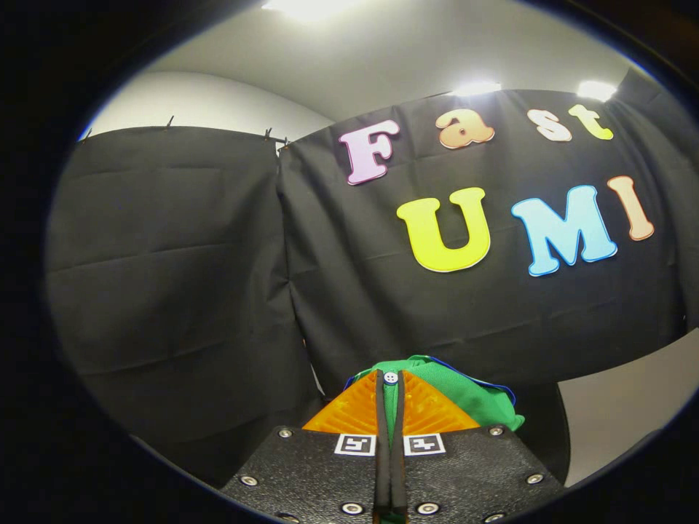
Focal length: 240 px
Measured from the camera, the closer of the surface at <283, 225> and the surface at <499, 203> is the surface at <499, 203>.
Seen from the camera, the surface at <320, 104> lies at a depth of 201.3 centimetres.
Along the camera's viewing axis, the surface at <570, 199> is 52.7 centimetres out.
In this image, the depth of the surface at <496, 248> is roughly 69.4 centimetres.
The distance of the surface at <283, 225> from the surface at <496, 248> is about 82.2 centimetres.
